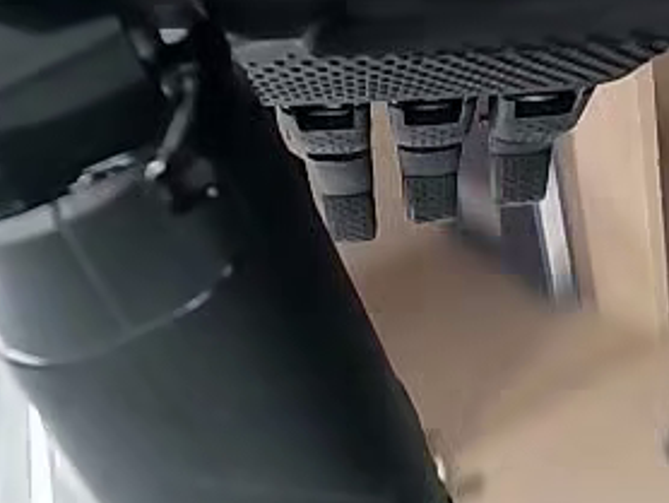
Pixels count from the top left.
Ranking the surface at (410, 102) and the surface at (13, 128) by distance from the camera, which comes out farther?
The surface at (410, 102)
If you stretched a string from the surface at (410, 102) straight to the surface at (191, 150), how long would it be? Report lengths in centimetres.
5.2 centimetres
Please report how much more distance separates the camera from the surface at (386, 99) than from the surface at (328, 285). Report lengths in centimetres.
2.2 centimetres
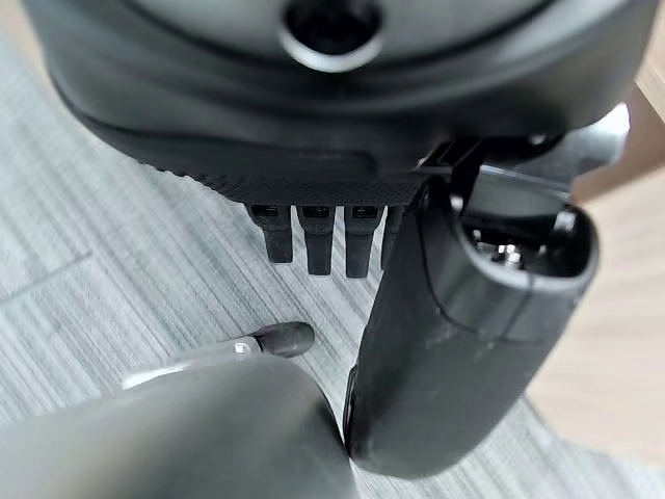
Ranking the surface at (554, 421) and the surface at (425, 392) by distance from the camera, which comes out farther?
The surface at (554, 421)
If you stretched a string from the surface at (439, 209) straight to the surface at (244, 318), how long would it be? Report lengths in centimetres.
53.8 centimetres
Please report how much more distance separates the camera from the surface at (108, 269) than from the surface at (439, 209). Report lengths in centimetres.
46.9 centimetres
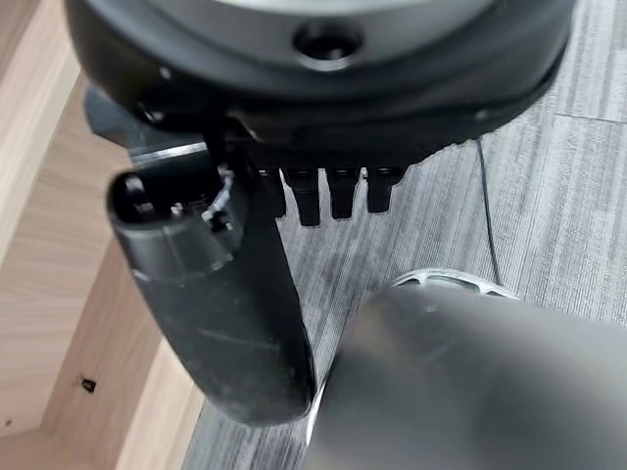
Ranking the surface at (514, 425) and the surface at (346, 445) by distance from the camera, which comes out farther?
The surface at (346, 445)
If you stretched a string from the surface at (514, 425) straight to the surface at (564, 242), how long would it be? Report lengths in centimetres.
53.7 centimetres
